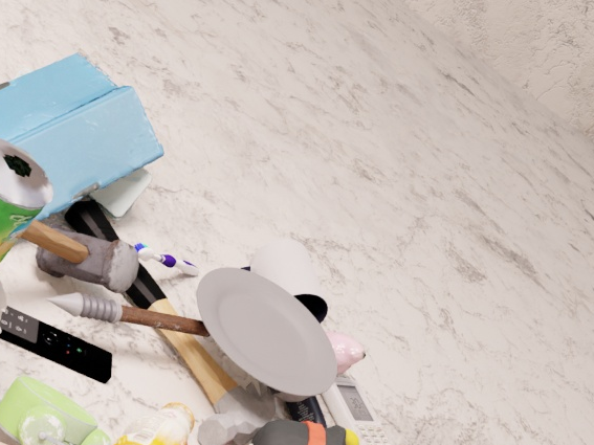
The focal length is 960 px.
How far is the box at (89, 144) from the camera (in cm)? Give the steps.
Opposite edges: (44, 210), (163, 149)
Real span ≈ 15.9 cm
Apparent span = sqrt((163 - 44)^2 + (210 - 149)^2) = 134 px
Depth = focal length * real span / apparent span = 960 * 15.9 / 134 = 113.9 cm
